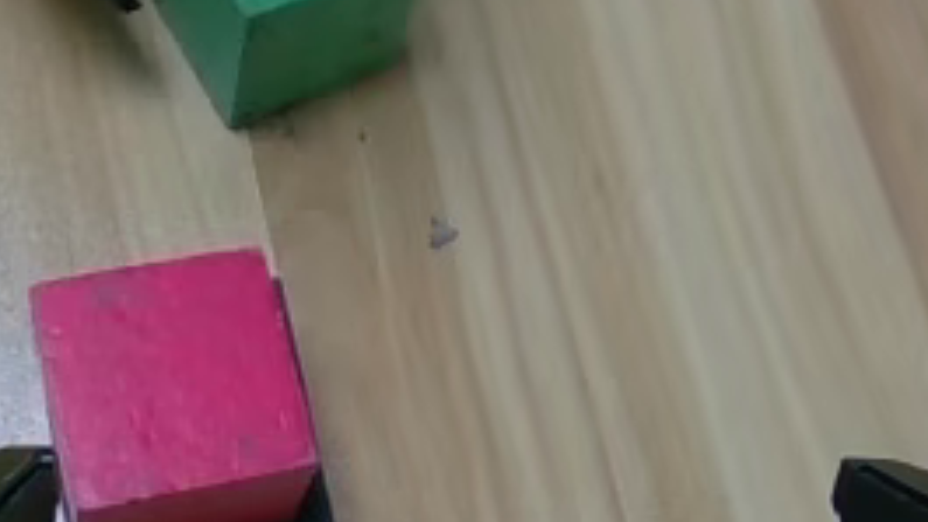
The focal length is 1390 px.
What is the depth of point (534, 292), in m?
0.284
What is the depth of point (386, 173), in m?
0.289
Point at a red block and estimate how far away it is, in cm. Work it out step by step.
Position in the image: (166, 362)
Edges: (55, 427), (303, 383)
Apparent size = √((303 - 55)² + (427 - 383)²) = 252 px
Real size ≈ 4.0 cm
Depth = focal length · real size / apparent size = 1390 · 4.0 / 252 = 22.1 cm
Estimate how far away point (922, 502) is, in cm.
11.6
